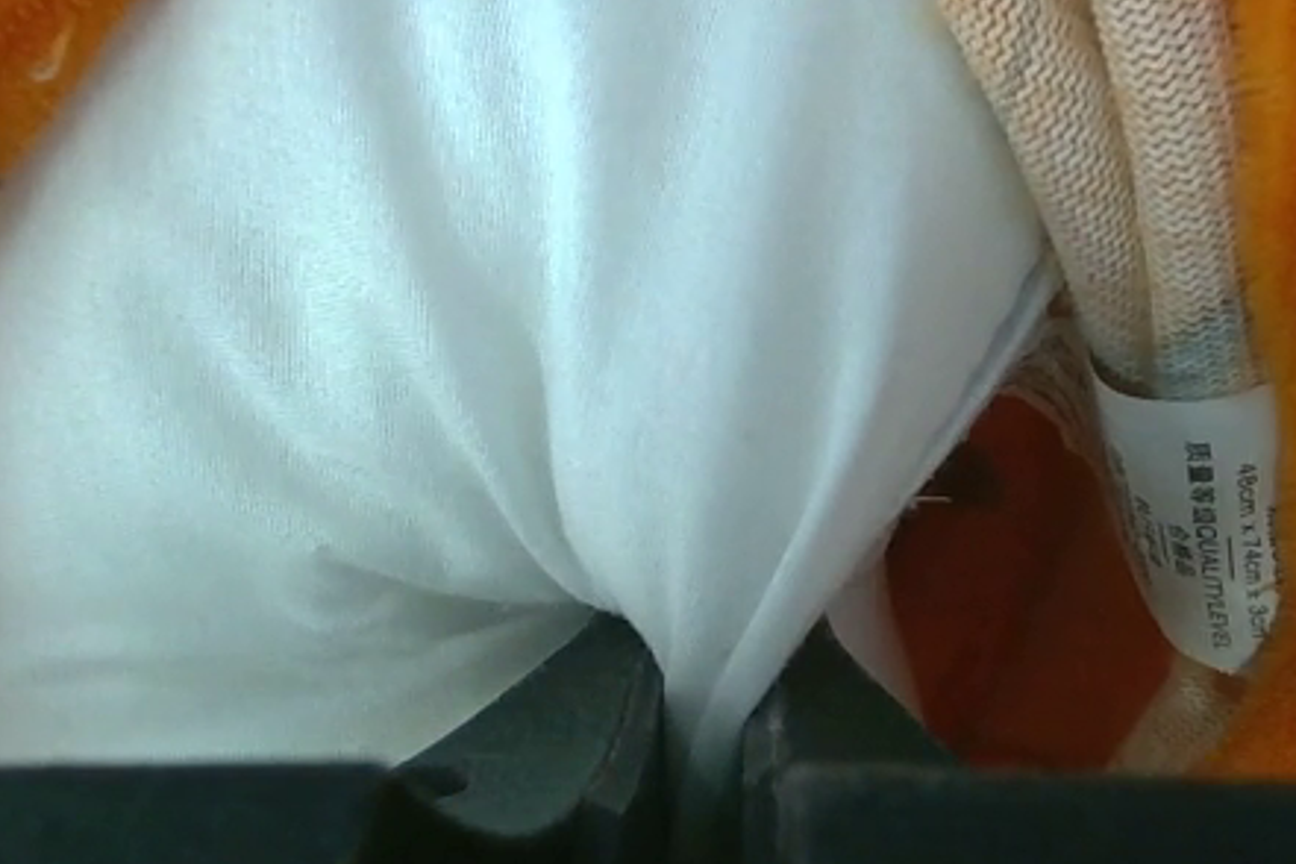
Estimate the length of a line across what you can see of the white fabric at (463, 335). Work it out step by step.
Physical size ≈ 8.3 cm
Opposite edges: (89, 87), (841, 587)
Size in pixels = sqrt((841 - 89)^2 + (587 - 87)^2) = 903 px
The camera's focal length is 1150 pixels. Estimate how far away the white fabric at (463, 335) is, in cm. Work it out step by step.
Depth = focal length * physical size / size in pixels = 1150 * 8.3 / 903 = 10.6 cm
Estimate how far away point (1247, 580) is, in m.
0.102
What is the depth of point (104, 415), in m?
0.113
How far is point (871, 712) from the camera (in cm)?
9.0
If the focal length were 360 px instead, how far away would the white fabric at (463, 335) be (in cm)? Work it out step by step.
Depth = focal length * physical size / size in pixels = 360 * 8.3 / 903 = 3.3 cm
